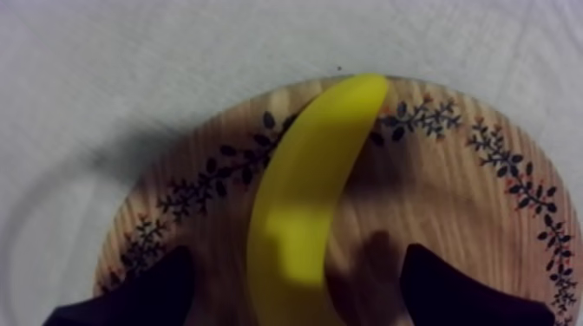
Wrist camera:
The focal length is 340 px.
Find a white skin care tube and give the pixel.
No white skin care tube in view, so I can't say.

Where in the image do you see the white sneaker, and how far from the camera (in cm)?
I'd need a view that shows the white sneaker, and this one doesn't.

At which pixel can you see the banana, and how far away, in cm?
(x=304, y=199), 14.3 centimetres

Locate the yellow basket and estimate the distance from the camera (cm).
No yellow basket in view, so I can't say.

